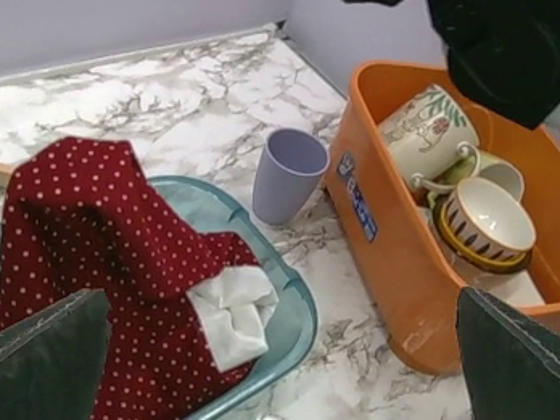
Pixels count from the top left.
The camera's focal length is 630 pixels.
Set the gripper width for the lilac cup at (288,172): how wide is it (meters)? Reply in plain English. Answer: A grasp on the lilac cup at (288,172) requires a jaw opening of about 0.073 m.
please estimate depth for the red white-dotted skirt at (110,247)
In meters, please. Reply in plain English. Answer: The estimated depth of the red white-dotted skirt at (110,247) from the camera is 0.487 m.
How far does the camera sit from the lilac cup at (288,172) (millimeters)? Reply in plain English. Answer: The z-distance from the camera to the lilac cup at (288,172) is 709 mm.
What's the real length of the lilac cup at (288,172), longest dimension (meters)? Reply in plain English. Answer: The maximum extent of the lilac cup at (288,172) is roughly 0.119 m.
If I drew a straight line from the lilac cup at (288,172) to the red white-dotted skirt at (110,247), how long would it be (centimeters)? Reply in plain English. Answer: The distance from the lilac cup at (288,172) to the red white-dotted skirt at (110,247) is 26.9 cm.
